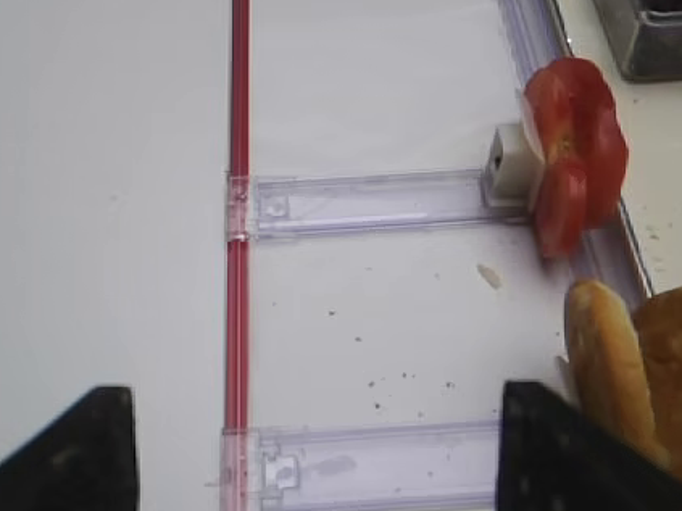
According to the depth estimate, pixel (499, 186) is 39 cm from the camera.
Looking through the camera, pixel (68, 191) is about 42 cm away.
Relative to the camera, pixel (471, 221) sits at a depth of 40 cm.
